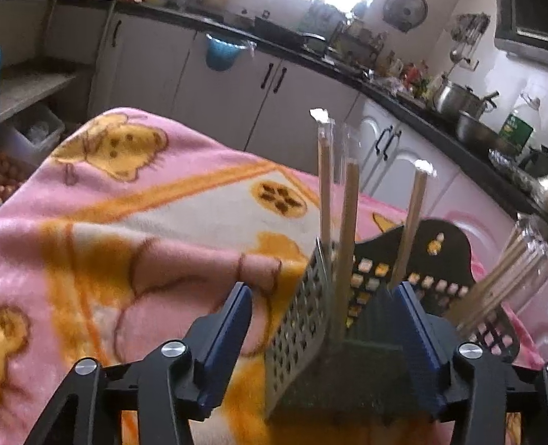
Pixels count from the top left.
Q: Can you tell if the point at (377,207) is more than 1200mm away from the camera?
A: No
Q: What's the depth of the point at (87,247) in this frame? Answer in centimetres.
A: 25.0
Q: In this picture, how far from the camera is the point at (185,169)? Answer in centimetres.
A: 44.3
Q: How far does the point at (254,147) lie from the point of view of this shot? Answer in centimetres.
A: 151.7
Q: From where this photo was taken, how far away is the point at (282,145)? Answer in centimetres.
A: 152.0
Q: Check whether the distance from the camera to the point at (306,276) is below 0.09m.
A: No
